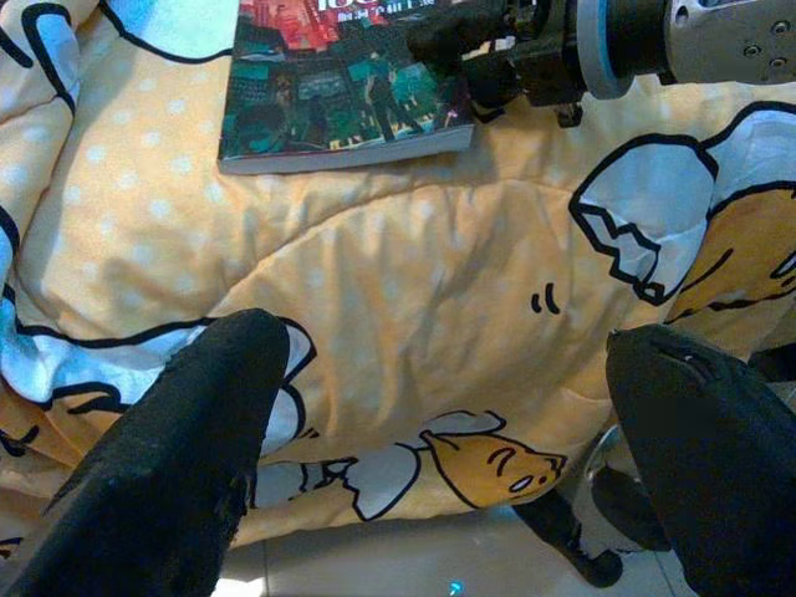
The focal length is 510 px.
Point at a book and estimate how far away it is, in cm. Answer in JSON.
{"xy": [327, 90], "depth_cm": 30.1}
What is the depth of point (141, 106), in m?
0.297
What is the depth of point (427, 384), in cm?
36.9
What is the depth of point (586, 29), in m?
0.227
